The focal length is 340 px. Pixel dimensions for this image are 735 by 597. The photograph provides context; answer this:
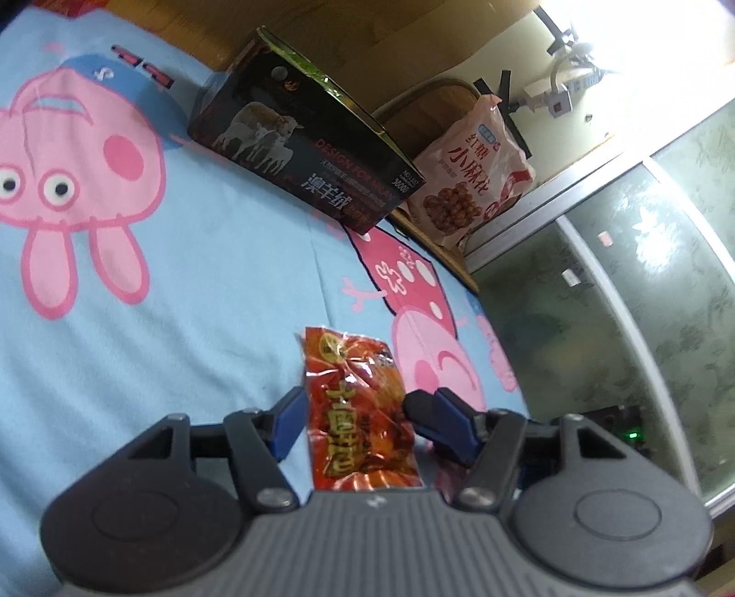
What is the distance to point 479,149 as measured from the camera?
0.446m

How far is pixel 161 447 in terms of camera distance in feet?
0.247

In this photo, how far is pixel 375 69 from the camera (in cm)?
37.2

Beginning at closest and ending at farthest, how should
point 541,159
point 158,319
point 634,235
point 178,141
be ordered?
point 158,319, point 178,141, point 634,235, point 541,159

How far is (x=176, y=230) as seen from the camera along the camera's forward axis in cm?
14.5

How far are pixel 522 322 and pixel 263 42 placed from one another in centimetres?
66.2

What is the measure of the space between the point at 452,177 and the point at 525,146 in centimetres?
24.7

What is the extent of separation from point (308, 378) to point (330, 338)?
0.093ft

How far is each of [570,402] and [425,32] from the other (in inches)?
25.98

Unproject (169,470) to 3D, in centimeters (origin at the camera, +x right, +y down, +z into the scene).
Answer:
(-4.6, 3.5, 6.1)

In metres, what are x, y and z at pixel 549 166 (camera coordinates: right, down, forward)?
(0.386, -0.330, 0.638)

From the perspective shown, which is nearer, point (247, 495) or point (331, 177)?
point (247, 495)

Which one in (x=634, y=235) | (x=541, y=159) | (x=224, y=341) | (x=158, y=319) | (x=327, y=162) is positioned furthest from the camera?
(x=541, y=159)

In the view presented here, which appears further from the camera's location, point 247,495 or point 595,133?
point 595,133

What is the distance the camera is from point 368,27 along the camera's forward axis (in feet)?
1.018

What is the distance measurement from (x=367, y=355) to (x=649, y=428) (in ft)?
1.937

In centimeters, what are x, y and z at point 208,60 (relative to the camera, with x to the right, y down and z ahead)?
(-19.5, -29.6, 27.8)

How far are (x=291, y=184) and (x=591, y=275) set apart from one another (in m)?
0.603

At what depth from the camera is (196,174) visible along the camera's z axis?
176mm

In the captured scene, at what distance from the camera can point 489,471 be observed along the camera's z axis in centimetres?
6.7

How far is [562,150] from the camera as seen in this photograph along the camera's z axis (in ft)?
1.971

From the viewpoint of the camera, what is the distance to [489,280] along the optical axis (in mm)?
731

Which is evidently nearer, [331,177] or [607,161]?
[331,177]
